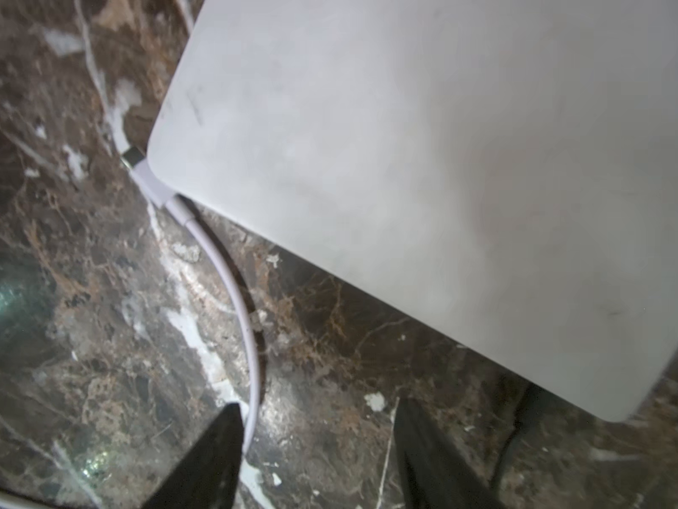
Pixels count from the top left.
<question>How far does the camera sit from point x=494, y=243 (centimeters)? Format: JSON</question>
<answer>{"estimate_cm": 10.9}</answer>
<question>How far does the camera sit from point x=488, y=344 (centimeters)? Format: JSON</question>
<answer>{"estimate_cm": 11.5}</answer>
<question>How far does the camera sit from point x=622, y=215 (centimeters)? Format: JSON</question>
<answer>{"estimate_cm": 11.1}</answer>
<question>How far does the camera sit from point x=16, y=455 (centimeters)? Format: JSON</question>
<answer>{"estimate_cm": 12.0}</answer>
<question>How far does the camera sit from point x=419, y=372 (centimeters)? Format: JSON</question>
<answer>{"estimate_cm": 12.8}</answer>
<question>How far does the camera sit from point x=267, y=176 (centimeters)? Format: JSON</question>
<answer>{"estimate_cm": 10.0}</answer>
